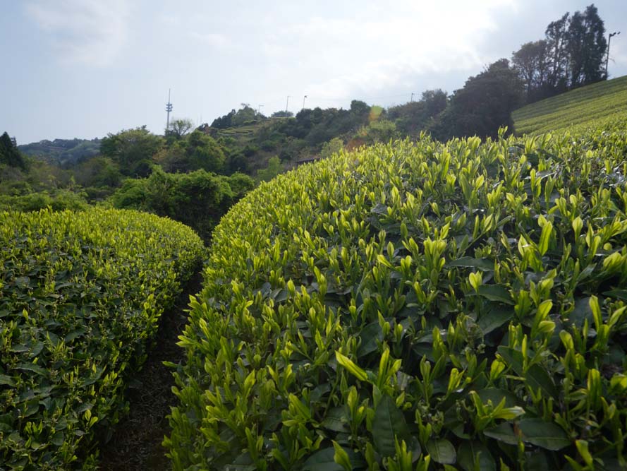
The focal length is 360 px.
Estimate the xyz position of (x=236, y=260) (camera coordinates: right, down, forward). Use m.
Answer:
(-0.67, 0.22, 3.12)

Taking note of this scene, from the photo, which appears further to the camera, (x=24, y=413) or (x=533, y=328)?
(x=24, y=413)

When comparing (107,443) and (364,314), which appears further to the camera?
(107,443)

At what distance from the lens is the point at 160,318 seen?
4.85 metres

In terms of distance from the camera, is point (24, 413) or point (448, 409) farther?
point (24, 413)

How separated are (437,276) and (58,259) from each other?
394cm

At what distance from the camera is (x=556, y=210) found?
2197 millimetres

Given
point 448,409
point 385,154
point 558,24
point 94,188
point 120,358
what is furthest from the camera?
point 558,24

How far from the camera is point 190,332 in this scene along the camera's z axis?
2.27 metres

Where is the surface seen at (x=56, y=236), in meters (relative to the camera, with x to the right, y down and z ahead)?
(-3.13, 0.01, 4.33)

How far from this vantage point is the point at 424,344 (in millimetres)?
1606

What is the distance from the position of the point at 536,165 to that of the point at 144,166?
42.9 meters

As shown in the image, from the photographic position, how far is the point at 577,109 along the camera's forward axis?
2665 cm

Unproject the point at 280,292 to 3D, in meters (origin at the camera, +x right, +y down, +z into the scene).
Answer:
(-0.21, 0.37, 2.28)

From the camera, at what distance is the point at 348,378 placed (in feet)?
5.09

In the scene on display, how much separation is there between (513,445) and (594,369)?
37cm

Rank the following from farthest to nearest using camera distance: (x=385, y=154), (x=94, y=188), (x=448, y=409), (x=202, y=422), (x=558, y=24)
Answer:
(x=558, y=24) > (x=94, y=188) > (x=385, y=154) > (x=202, y=422) > (x=448, y=409)

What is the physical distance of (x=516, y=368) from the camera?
1.29 metres

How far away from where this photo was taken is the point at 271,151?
142 feet

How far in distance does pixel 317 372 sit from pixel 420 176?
2.31 m

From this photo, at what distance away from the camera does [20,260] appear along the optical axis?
11.9 ft

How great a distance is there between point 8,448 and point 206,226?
445 inches

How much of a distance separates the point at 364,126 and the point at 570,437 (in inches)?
1523
